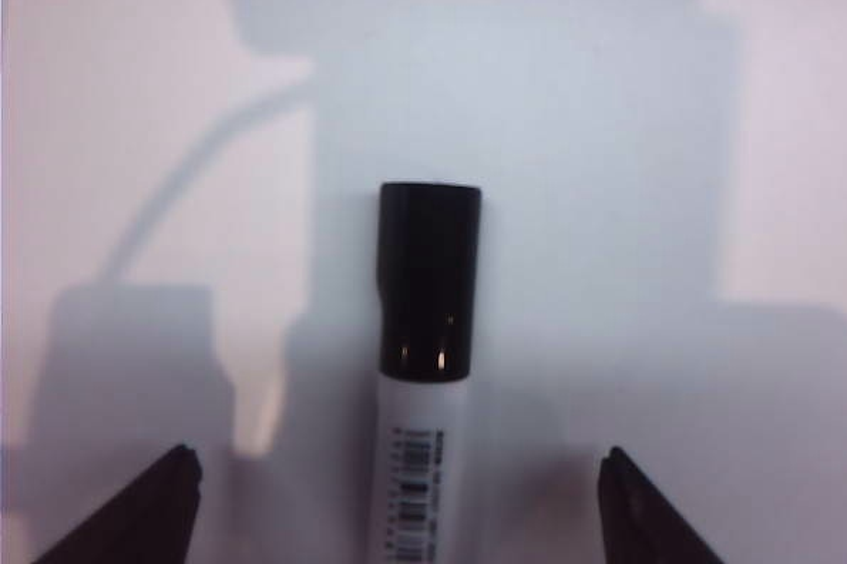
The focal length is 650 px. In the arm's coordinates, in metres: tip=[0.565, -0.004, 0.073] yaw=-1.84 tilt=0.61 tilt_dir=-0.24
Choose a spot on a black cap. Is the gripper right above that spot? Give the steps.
Black cap: pixel (429, 221)
Spot straight below the gripper: (406, 462)
Offset right in the image ≈ 0.003 m
Offset up in the image ≈ 0.037 m
Image right, in the arm's axes = (cos(yaw), sin(yaw)) = (cos(-1.84), sin(-1.84)) = (-0.266, -0.964)
Image up, in the arm's axes = (-sin(yaw), cos(yaw)) = (0.964, -0.266)
Move = offset right * image right + offset up * image up = 0.003 * (-0.266, -0.964) + 0.037 * (0.964, -0.266) = (0.035, -0.013) m
New position = tip + move = (0.565, -0.004) + (0.035, -0.013) = (0.600, -0.017) m
Length of the move = sqrt(0.035^2 + (-0.013)^2) = 0.037 m
Lined up (within 0.02 m)? 0.037 >= 0.02, so no
